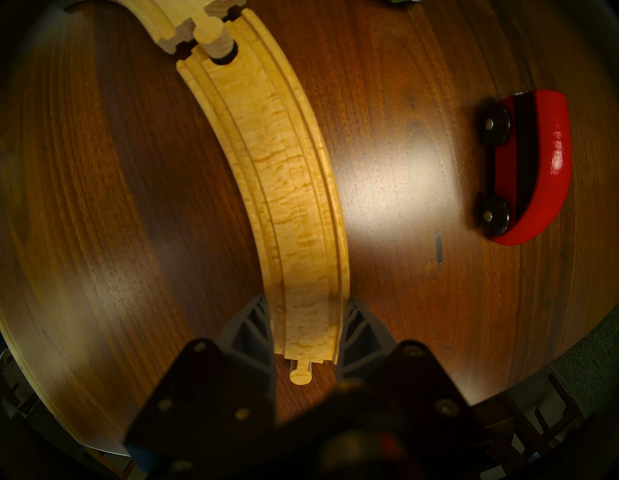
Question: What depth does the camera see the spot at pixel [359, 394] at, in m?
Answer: ~0.057 m.

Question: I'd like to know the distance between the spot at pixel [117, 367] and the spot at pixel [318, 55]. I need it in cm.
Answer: ~21.9 cm.

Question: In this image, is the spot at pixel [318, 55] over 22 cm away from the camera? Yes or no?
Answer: No.

